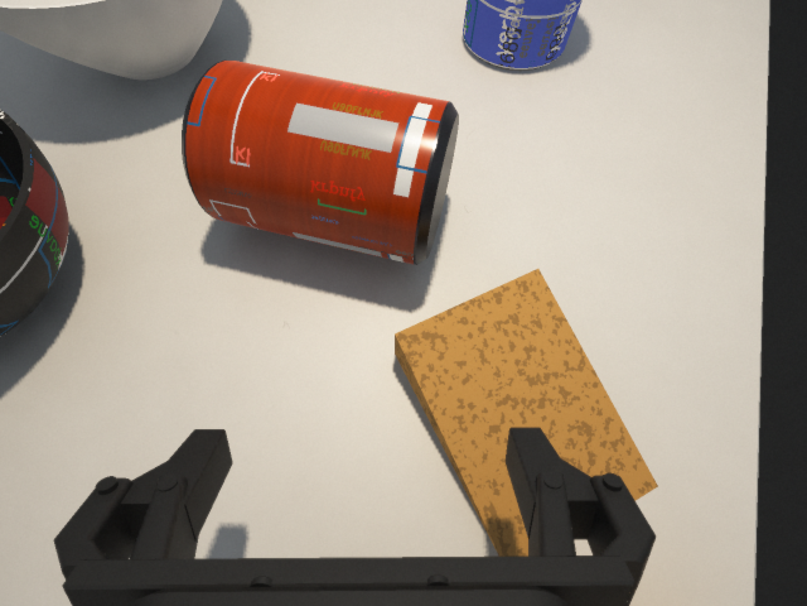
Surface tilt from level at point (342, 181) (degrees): 48
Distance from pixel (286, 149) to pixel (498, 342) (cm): 11.8
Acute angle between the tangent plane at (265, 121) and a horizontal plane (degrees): 24
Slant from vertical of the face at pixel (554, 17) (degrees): 0
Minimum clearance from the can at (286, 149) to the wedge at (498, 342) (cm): 2.7
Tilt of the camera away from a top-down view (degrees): 26
